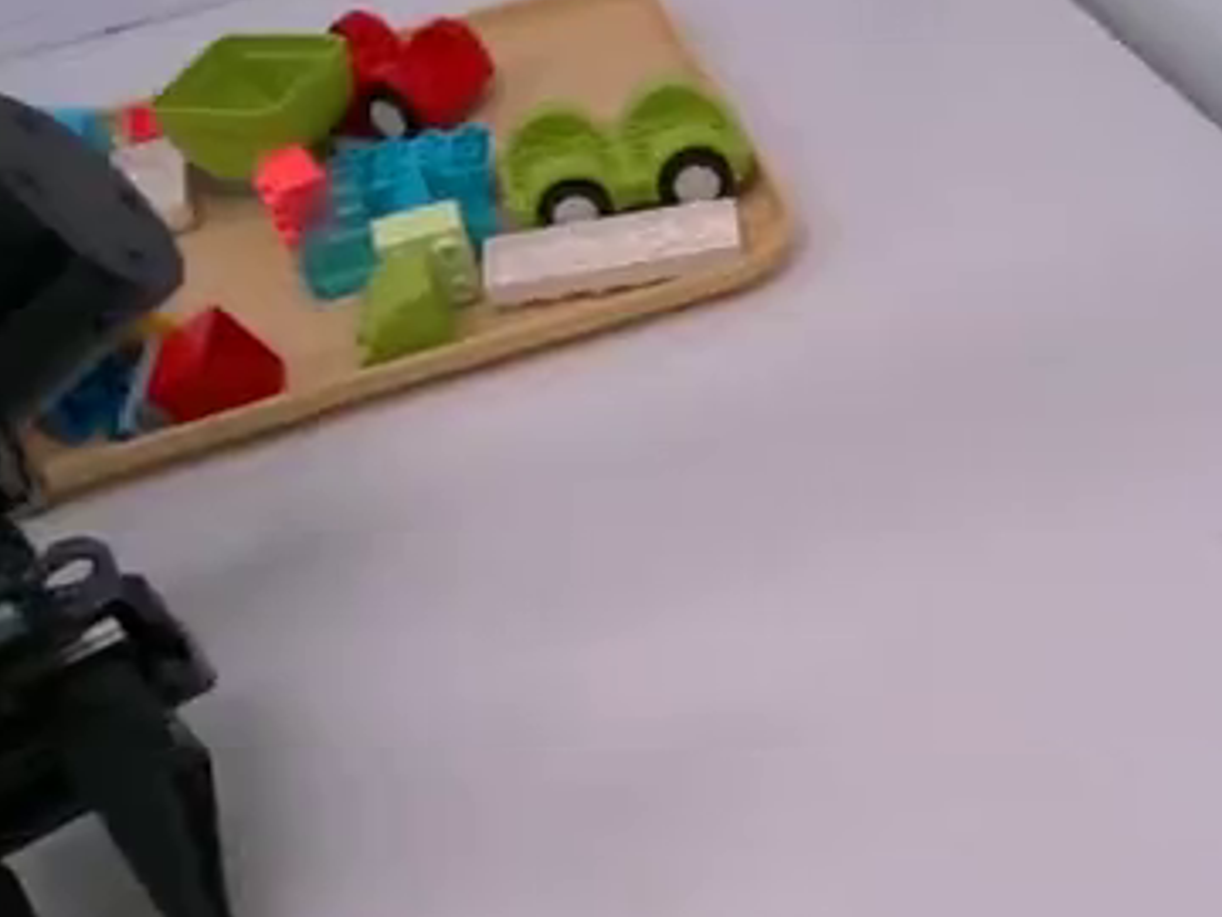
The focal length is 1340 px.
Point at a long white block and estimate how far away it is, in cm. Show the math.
Position in the image: (612, 253)
Edge pixels: (482, 275), (736, 233)
Apparent size = sqrt((736 - 482)^2 + (275 - 233)^2) = 257 px
Real size ≈ 9.5 cm
Distance = focal length * real size / apparent size = 1340 * 9.5 / 257 = 49.5 cm
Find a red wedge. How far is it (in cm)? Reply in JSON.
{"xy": [215, 371], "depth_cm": 45.3}
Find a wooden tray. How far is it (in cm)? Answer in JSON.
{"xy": [765, 229], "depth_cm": 50.8}
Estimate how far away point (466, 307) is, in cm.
49.8
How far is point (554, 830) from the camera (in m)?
0.351
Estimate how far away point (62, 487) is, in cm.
45.4
